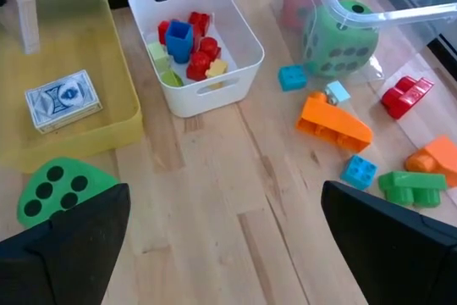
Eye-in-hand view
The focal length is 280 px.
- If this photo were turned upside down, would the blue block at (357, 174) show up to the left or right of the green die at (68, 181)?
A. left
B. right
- A
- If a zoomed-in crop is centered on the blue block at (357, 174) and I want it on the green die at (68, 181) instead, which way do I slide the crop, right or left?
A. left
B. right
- A
